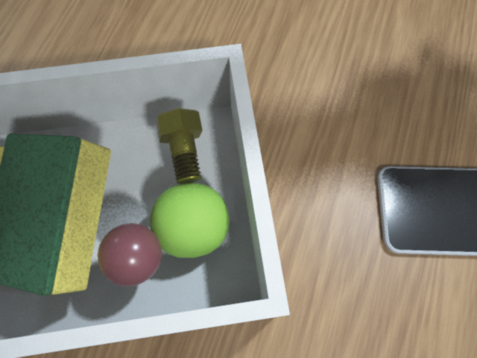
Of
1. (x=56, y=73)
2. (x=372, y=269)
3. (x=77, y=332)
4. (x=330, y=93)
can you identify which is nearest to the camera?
(x=77, y=332)

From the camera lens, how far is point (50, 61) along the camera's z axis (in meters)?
0.378

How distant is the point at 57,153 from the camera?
0.801 ft

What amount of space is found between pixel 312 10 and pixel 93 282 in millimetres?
338

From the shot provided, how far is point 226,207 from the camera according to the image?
0.284 meters

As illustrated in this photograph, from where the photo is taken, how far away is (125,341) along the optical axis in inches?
11.48

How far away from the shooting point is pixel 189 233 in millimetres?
261

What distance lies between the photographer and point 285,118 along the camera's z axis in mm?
356

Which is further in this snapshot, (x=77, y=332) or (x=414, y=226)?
(x=414, y=226)

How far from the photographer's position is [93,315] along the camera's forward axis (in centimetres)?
29.5

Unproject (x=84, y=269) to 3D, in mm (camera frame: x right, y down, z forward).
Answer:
(-104, 61, 256)

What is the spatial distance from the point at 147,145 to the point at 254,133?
0.121m

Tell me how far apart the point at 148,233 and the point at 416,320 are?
21.7cm

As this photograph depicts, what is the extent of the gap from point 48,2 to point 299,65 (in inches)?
10.81

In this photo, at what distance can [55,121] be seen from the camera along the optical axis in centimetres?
34.0

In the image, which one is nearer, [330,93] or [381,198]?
[381,198]

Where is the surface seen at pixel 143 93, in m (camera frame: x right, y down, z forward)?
(-0.080, -0.072, 0.318)
